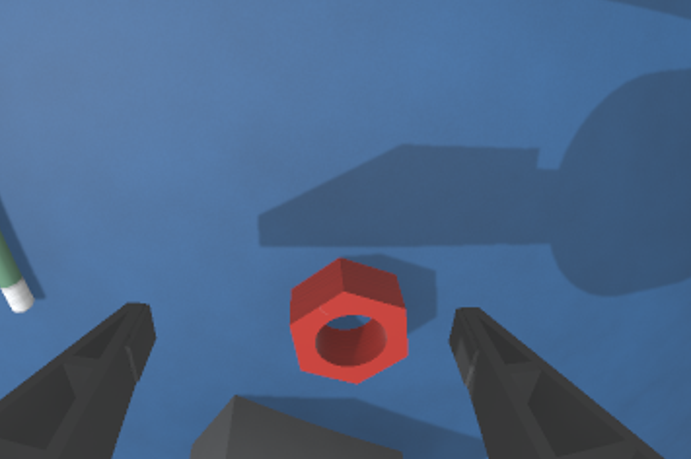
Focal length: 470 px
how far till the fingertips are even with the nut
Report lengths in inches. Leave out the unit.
1.3
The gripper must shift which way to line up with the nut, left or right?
right
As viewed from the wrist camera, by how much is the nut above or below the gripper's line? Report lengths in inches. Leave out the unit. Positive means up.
-1.3
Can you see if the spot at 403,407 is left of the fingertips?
Nope.
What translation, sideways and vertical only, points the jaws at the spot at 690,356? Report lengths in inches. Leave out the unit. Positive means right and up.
7.4, -2.9
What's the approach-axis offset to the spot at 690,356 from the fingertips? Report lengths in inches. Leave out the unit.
1.6
